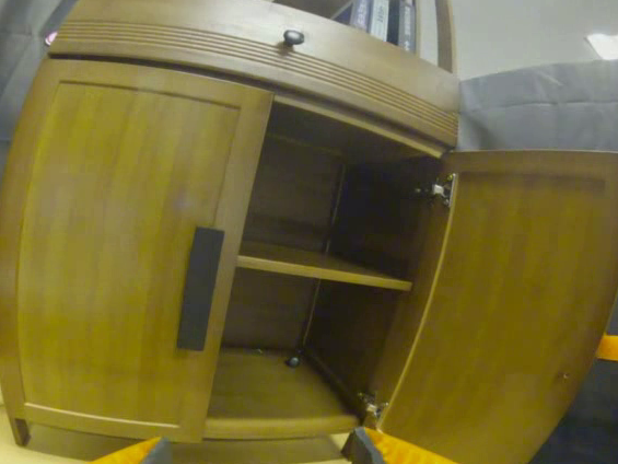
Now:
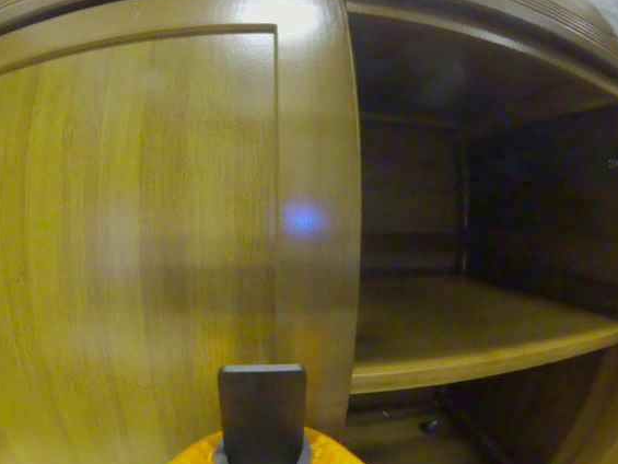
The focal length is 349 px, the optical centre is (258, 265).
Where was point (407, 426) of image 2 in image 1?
[276, 360]
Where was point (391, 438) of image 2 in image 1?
[263, 366]
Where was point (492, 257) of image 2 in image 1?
[344, 244]
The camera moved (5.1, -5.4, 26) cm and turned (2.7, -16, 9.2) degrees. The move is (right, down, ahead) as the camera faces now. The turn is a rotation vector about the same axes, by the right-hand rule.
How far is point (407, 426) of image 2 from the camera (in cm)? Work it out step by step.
Match in image 1: (276, 360)
Lens distortion: too large to triangulate
Depth by eye ≈ 50.1 cm
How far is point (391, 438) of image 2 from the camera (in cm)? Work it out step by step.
Match in image 1: (263, 366)
Lens distortion: too large to triangulate
Depth by eye ≈ 47.7 cm
